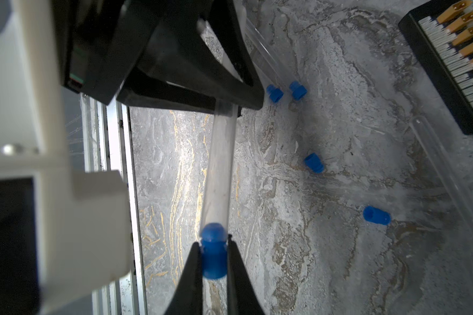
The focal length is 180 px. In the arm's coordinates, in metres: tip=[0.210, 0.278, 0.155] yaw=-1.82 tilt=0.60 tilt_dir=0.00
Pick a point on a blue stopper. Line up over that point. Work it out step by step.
Blue stopper: at (214, 258)
Going straight down, the gripper lands at: (220, 254)
Error right in the picture ≈ -0.001 m
Error up in the picture ≈ 0.003 m
Picture right, in the arm's axes = (cos(yaw), sin(yaw)) = (cos(-1.82), sin(-1.82)) = (-0.247, -0.969)
Picture up, in the arm's axes = (-sin(yaw), cos(yaw)) = (0.969, -0.247)
Move = error right * picture right + error up * picture up = -0.001 * (-0.247, -0.969) + 0.003 * (0.969, -0.247) = (0.003, 0.000) m
Goal = tip + move = (0.210, 0.278) + (0.003, 0.000) = (0.213, 0.278) m
Length of the move = sqrt(0.003^2 + 0.000^2) = 0.003 m
Lined up to begin with (within 0.02 m)? 0.003 < 0.02, so yes
